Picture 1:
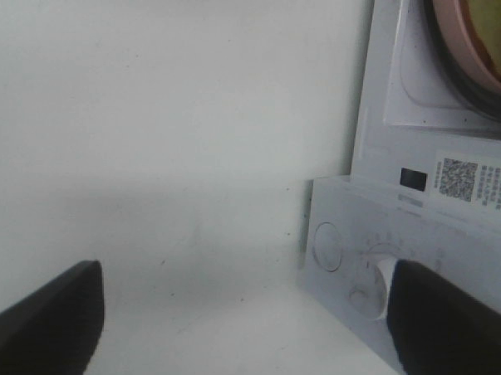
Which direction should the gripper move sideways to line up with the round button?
right
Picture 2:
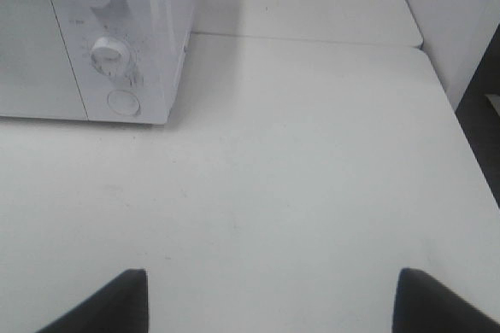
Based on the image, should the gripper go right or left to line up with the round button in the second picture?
left
